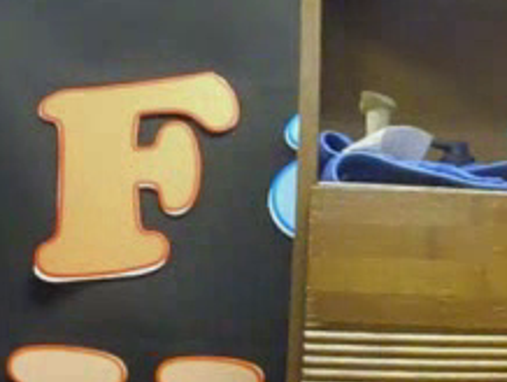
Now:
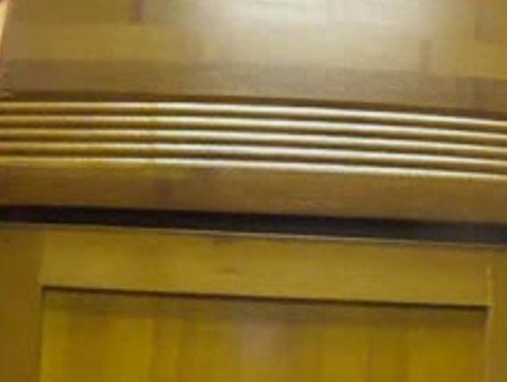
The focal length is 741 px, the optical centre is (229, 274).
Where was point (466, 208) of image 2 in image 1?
out of view
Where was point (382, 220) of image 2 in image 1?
out of view
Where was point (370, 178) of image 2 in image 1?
out of view
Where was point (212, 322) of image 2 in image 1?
out of view
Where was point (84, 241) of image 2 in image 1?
out of view
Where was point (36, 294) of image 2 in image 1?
out of view
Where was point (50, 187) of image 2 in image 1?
out of view
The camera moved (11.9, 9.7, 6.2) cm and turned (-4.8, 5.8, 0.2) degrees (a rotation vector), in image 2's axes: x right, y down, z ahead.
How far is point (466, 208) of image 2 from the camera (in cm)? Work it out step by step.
Match in image 1: out of view, so can't triangulate
Estimated depth ≈ 34.4 cm
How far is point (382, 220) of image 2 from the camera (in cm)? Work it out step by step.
Match in image 1: out of view, so can't triangulate
Estimated depth ≈ 35.2 cm
